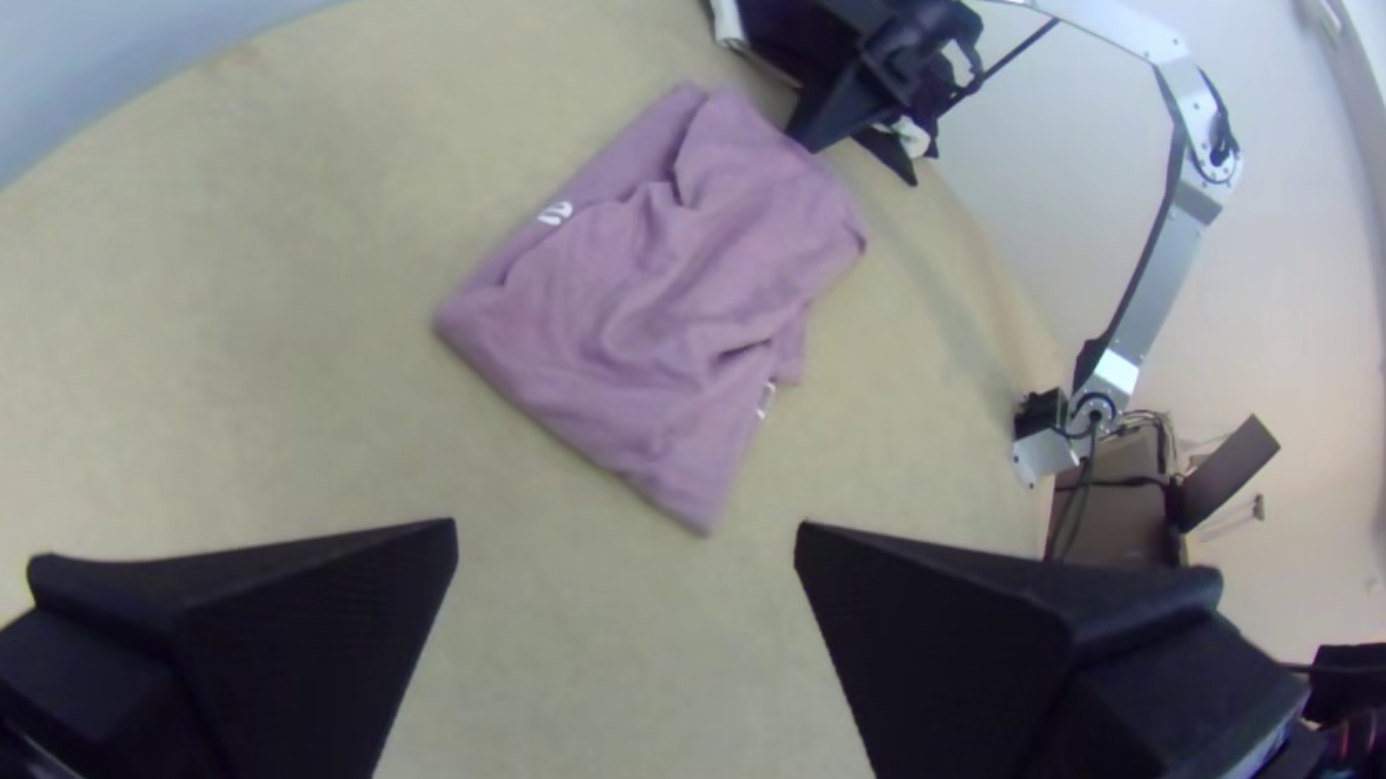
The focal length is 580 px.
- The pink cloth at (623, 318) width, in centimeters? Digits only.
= 18.7
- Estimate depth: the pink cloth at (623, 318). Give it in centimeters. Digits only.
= 30.4
